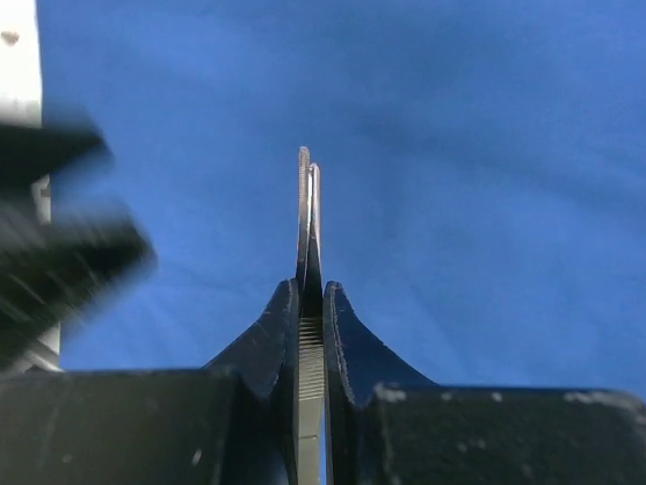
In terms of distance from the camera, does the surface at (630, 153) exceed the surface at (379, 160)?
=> No.
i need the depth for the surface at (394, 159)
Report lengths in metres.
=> Approximately 0.235 meters.
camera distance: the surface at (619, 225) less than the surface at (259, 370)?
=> No.
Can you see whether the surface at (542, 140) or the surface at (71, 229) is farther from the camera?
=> The surface at (542, 140).
